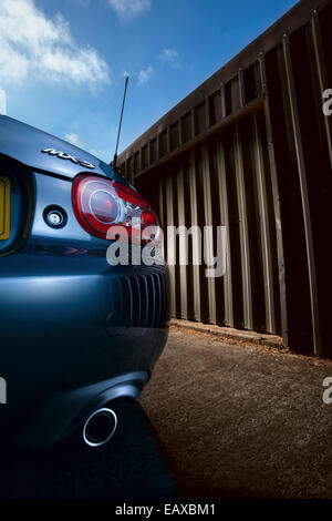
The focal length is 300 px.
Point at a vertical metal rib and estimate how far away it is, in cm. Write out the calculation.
Position in the image: (303, 193)
Endpoints: (286, 36), (319, 353)
Span in pixels = √((319 − 286)² + (353 − 36)²) = 319 px
Real span ≈ 215.5 cm
Depth = focal length × real span ÷ span in pixels = 300 × 215.5 ÷ 319 = 202.7 cm
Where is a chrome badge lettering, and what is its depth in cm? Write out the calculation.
Position in the image: (68, 157)
Endpoints: (42, 150), (93, 166)
Span in pixels = √((93 − 42)² + (166 − 150)²) = 53 px
Real span ≈ 14.2 cm
Depth = focal length × real span ÷ span in pixels = 300 × 14.2 ÷ 53 = 80.4 cm
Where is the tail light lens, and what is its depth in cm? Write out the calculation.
Position in the image: (112, 208)
Endpoints: (72, 191), (159, 228)
Span in pixels = √((159 − 72)² + (228 − 191)²) = 95 px
Real span ≈ 26.5 cm
Depth = focal length × real span ÷ span in pixels = 300 × 26.5 ÷ 95 = 83.7 cm
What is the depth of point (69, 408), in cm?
70.7
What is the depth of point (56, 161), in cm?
78.2
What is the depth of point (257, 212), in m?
2.477
